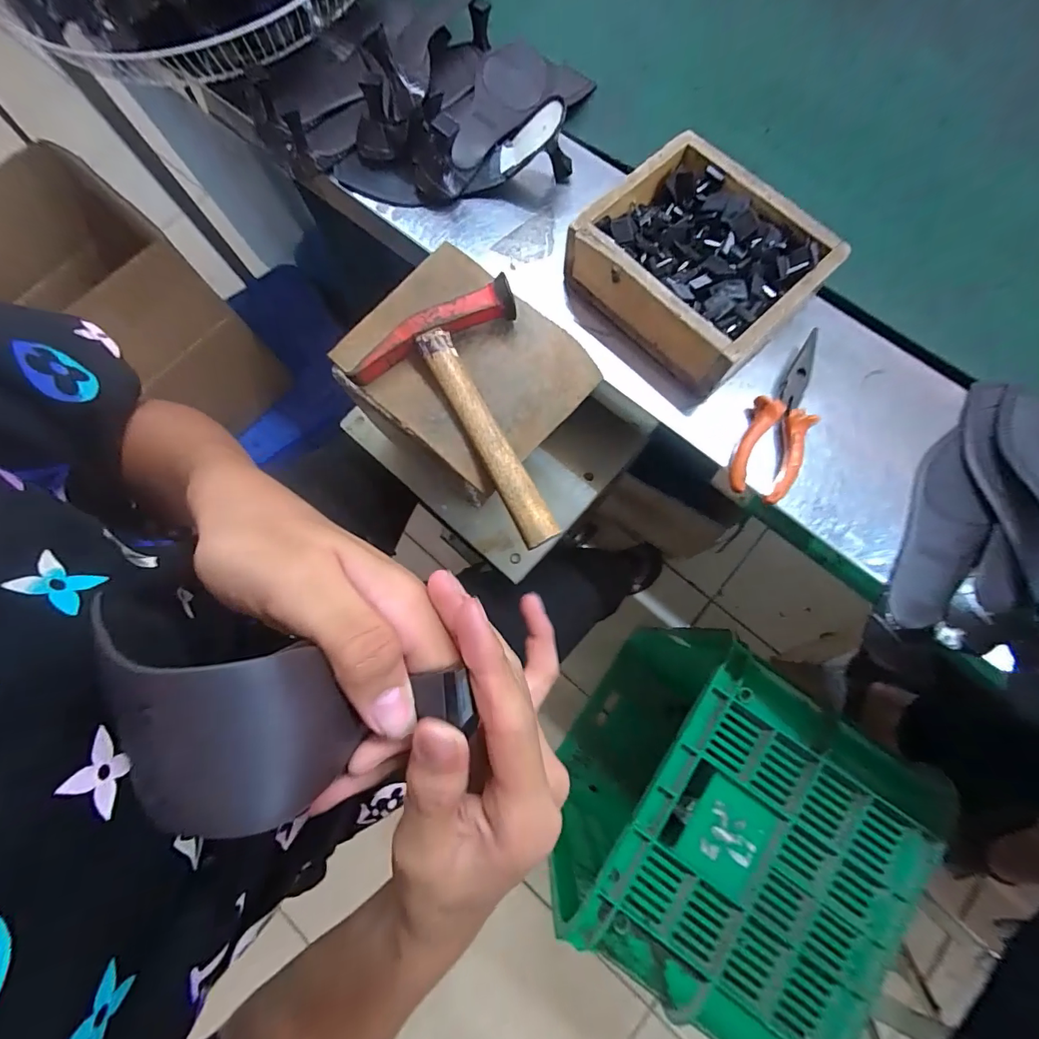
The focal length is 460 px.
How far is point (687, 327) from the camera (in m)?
0.370
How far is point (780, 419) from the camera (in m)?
0.383
